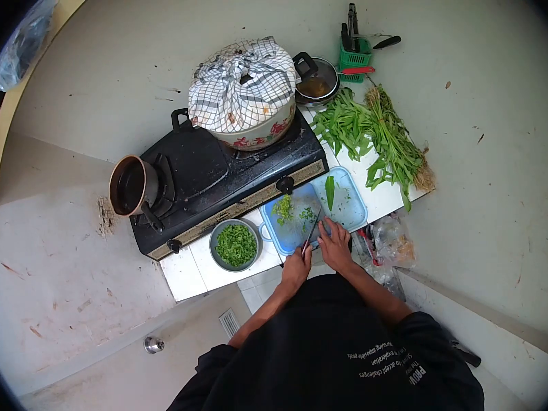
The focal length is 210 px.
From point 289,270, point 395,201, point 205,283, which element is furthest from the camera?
point 205,283

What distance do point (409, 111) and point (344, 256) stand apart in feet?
1.762

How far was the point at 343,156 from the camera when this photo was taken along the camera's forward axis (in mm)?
670

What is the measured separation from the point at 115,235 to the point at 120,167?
0.776ft

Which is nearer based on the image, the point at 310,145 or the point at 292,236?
the point at 310,145

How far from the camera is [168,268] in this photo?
0.749m

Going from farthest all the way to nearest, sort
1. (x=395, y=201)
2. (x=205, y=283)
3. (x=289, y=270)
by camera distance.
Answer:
(x=205, y=283) > (x=395, y=201) > (x=289, y=270)

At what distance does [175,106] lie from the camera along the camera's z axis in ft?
1.995

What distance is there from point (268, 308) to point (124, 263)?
517mm

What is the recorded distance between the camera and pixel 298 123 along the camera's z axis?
1.887 ft

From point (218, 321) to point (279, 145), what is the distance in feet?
3.330

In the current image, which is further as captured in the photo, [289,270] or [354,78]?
[354,78]

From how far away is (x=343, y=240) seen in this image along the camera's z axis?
58.1 centimetres

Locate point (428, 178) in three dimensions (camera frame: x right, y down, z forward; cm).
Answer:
(51.5, -9.7, 56.6)

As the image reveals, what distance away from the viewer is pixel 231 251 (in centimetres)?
64.8

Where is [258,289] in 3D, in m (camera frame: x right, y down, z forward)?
(-0.127, 0.654, 1.557)

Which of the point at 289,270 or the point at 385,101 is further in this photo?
the point at 385,101

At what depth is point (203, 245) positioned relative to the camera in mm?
714

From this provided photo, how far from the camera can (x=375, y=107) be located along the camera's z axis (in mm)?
605

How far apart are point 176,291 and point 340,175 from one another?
0.757 m

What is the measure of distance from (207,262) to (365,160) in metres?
0.656

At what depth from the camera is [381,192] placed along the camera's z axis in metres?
0.628

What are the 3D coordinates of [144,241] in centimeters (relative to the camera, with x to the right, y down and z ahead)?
(-47.3, 12.6, 65.3)
